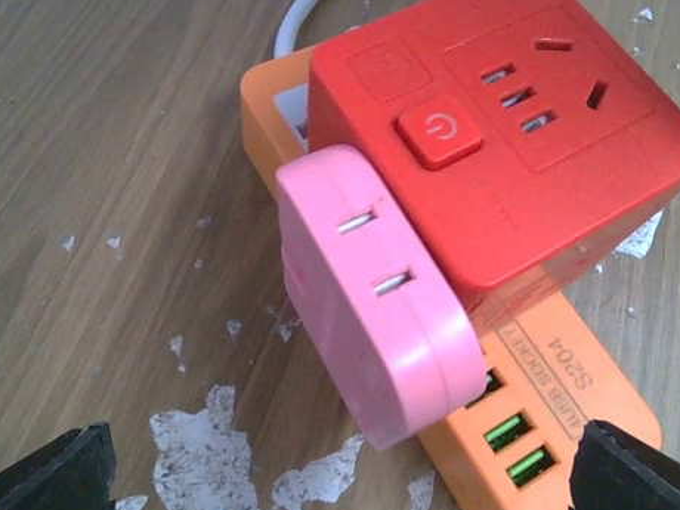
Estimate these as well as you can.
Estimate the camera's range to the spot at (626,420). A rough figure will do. Roughly 15 cm
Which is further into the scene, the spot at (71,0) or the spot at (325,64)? The spot at (71,0)
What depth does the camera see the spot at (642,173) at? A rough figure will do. Roughly 10 cm
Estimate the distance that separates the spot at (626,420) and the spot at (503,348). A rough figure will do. Roughly 3 cm
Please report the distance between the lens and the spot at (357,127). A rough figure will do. Roughly 11 cm
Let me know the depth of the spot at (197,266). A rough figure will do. Roughly 19 cm
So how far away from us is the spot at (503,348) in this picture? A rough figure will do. Roughly 15 cm
